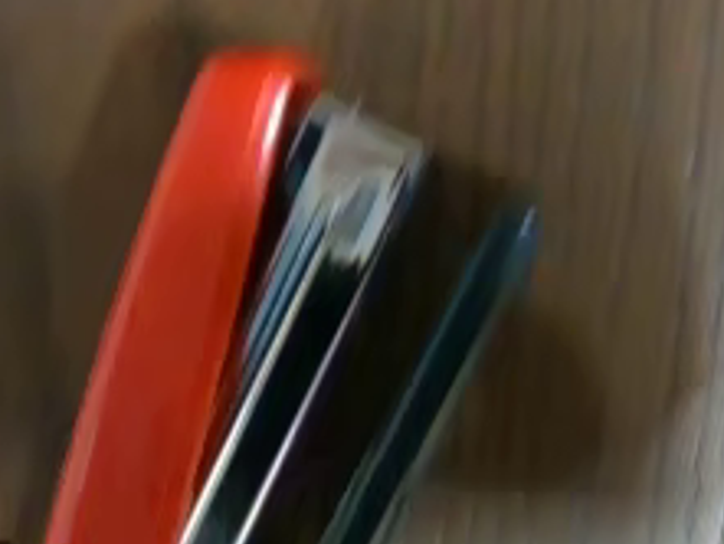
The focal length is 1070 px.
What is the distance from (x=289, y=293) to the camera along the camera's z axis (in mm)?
116

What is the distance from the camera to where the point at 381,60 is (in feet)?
0.415

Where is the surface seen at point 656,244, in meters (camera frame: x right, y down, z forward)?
(0.035, -0.003, 0.125)

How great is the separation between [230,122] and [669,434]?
0.211 feet

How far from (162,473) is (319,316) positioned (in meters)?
0.024

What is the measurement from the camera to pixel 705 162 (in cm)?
12.2

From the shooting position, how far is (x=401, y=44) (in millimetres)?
126

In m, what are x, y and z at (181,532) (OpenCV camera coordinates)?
(-0.019, 0.029, 0.120)

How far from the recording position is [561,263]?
0.127 metres

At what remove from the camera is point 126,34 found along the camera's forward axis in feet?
0.432

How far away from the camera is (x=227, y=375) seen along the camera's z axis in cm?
11.8

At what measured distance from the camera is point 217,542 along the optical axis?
0.398 ft

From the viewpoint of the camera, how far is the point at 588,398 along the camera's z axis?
0.129 m

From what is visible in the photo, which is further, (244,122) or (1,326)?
(1,326)

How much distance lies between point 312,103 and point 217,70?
1.0 cm

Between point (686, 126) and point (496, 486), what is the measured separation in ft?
0.164

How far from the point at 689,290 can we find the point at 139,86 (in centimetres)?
7.1

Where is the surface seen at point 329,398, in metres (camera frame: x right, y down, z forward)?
(-0.003, 0.014, 0.120)

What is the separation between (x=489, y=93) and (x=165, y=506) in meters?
0.059

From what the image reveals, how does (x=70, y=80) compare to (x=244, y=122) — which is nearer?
(x=244, y=122)

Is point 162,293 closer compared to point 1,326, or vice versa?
point 162,293
